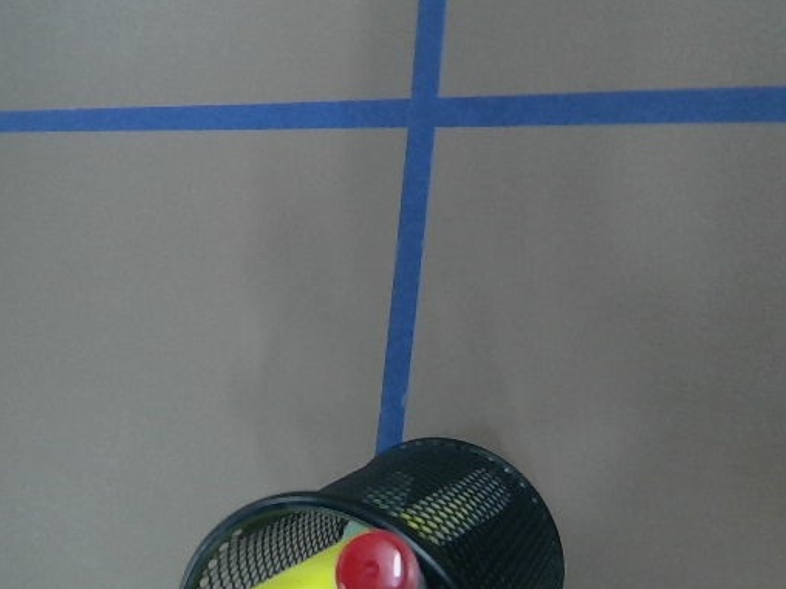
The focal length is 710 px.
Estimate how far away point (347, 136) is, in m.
0.266
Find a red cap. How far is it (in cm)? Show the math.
Pixel: (376, 572)
Edge pixels: (336, 573), (418, 573)
Size in pixels = 418 - 336 = 82 px
Physical size ≈ 2.0 cm
Distance from the camera = focal length × physical size / size in pixels = 710 × 2.0 / 82 = 17.3 cm
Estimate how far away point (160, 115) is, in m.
0.306
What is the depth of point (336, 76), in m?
0.267
